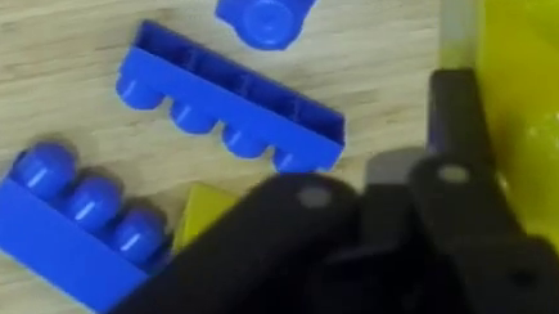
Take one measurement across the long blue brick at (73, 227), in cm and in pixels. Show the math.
Actual size ≈ 6.5 cm
Edges: (39, 277), (107, 180)
Size in the image = √((107 - 39)² + (277 - 180)²) = 118 px
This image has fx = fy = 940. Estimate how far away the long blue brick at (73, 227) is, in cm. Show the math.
Distance from the camera = focal length · actual size / size in the image = 940 · 6.5 / 118 = 51.8 cm
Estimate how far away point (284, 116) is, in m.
0.52
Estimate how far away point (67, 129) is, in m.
0.53
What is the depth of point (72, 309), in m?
0.57
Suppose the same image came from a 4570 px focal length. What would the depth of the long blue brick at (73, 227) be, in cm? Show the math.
Distance from the camera = focal length · actual size / size in the image = 4570 · 6.5 / 118 = 251.7 cm
